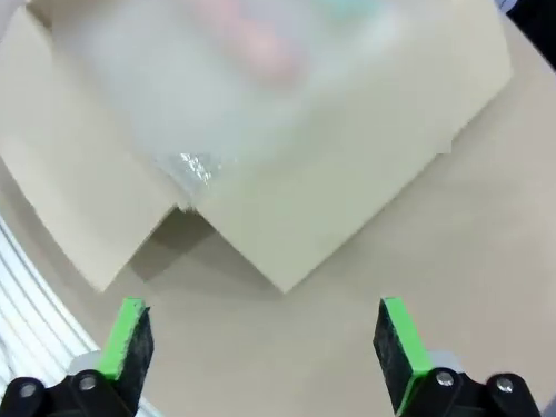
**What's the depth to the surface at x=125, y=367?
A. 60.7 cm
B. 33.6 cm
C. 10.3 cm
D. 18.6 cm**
C. 10.3 cm

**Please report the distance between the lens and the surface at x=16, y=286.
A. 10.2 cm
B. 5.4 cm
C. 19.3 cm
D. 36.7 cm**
D. 36.7 cm

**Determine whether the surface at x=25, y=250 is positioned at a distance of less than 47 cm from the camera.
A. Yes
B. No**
A. Yes

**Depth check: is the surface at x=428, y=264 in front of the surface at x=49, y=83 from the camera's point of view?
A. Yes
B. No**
B. No

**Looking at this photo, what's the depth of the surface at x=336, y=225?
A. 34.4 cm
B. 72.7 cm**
A. 34.4 cm

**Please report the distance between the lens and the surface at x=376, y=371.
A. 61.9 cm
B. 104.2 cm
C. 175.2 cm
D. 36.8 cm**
D. 36.8 cm

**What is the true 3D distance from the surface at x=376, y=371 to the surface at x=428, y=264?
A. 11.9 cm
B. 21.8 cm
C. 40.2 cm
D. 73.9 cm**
A. 11.9 cm

